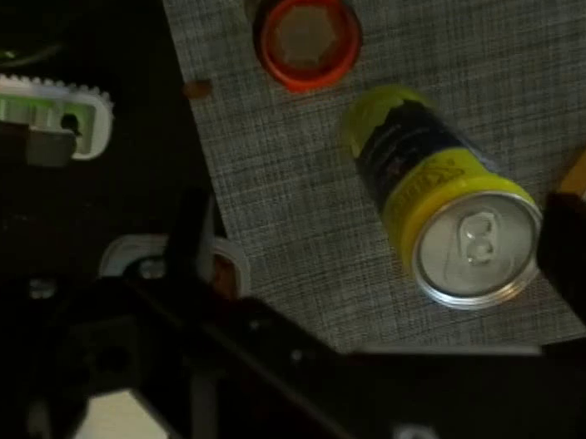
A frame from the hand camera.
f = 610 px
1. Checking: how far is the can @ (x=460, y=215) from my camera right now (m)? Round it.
0.26 meters
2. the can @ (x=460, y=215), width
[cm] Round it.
6 centimeters
